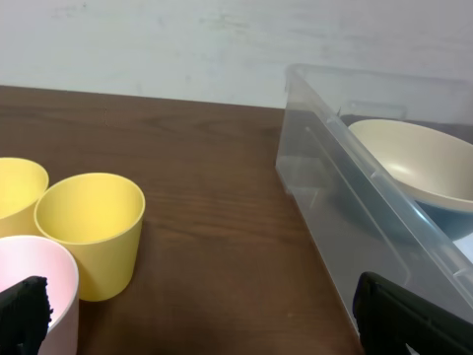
How far are the gripper fingertips from the yellow cup near (91, 206) (centimetres)? Number only.
19.9

